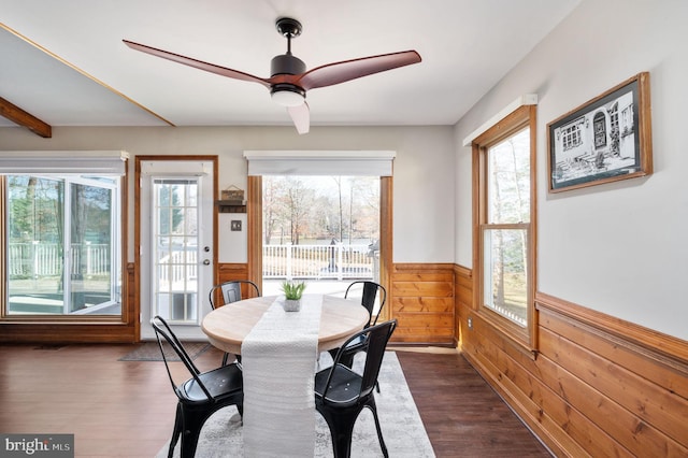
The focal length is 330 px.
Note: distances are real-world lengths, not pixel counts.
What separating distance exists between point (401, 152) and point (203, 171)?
2249 millimetres

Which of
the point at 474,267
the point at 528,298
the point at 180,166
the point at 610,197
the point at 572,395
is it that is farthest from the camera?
the point at 180,166

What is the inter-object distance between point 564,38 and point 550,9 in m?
0.19

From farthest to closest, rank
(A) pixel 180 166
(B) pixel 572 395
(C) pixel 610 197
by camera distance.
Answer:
1. (A) pixel 180 166
2. (B) pixel 572 395
3. (C) pixel 610 197

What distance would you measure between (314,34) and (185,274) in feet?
9.74

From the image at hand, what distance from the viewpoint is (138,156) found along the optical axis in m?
3.79

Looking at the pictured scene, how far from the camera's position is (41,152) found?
12.1 ft

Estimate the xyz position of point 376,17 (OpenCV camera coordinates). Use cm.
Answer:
(19, -120, 188)

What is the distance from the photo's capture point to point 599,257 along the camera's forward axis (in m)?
1.64

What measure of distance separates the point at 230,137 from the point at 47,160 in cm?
202

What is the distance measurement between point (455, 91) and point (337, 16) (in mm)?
1433

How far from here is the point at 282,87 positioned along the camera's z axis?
1.77 metres

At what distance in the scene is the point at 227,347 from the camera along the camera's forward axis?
1783mm

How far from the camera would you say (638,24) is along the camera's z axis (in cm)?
141

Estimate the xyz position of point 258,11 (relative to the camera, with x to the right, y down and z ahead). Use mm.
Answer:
(-467, -1189, 1812)

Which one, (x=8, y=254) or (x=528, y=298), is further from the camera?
(x=8, y=254)

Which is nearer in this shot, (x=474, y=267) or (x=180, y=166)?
(x=474, y=267)

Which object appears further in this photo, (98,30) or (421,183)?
(421,183)

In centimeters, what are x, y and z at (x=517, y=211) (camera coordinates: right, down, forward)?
(134, -14, 257)

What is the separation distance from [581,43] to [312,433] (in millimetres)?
2461

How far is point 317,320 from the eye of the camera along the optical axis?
2.04 meters

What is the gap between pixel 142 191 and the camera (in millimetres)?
3799

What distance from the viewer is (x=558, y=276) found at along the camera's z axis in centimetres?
196
